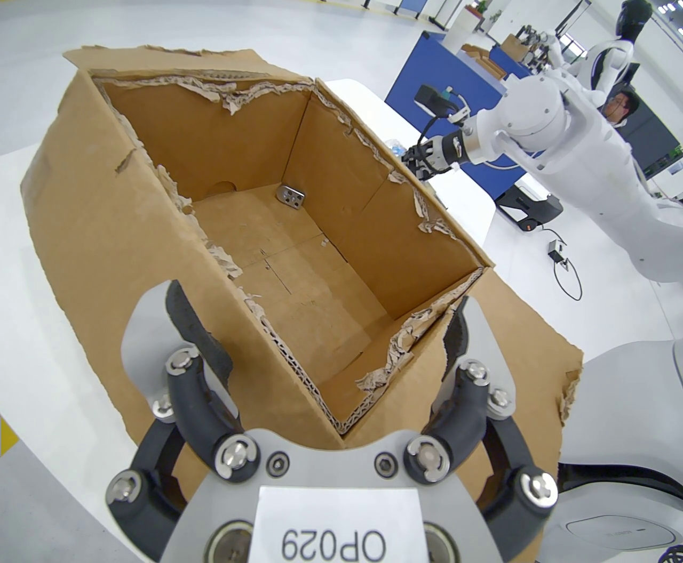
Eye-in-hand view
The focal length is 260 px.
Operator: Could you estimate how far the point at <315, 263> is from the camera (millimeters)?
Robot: It's about 376 mm away.
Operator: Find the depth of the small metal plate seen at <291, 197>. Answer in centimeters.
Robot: Looks like 40.6 cm.
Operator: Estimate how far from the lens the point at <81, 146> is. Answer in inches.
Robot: Its depth is about 6.8 in.
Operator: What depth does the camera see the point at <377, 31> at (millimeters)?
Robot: Depth: 3553 mm.
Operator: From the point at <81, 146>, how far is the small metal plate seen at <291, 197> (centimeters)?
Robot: They're about 26.6 cm apart.
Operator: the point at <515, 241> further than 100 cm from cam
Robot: Yes
